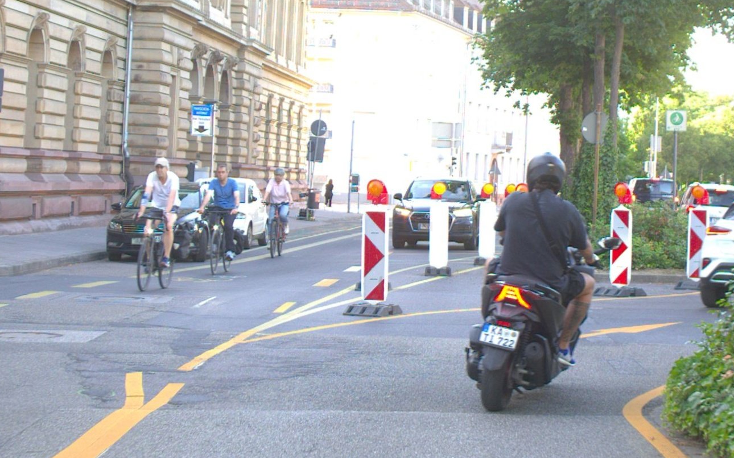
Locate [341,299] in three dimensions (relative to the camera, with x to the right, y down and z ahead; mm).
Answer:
(-317, 874, 24206)

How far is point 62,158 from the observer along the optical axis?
41250 millimetres

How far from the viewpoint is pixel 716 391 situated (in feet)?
36.9

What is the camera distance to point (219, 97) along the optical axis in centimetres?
5664

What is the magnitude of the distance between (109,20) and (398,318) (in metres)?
25.1

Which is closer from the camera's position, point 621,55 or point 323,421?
point 323,421

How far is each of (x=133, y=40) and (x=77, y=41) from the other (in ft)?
16.7

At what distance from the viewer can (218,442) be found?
11.3 metres

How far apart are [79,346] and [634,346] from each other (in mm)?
5155

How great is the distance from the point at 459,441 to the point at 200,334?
7.22 m

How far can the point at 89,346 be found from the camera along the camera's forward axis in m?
16.7

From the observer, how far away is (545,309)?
12530 mm

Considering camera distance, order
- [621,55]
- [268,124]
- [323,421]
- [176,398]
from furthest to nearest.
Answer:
[268,124]
[621,55]
[176,398]
[323,421]

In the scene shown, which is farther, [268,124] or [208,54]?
[268,124]

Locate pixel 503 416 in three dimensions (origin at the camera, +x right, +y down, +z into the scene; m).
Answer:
(0.86, 1.17, 12.34)

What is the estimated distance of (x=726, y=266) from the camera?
23.5m

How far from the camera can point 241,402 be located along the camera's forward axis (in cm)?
1318

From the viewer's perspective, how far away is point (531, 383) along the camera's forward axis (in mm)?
12908

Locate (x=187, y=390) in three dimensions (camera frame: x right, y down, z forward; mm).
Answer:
(-1274, 1135, 13807)

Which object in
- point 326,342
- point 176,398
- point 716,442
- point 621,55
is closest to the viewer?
point 716,442

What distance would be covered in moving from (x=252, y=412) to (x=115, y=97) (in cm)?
3428

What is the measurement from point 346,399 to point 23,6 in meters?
25.7
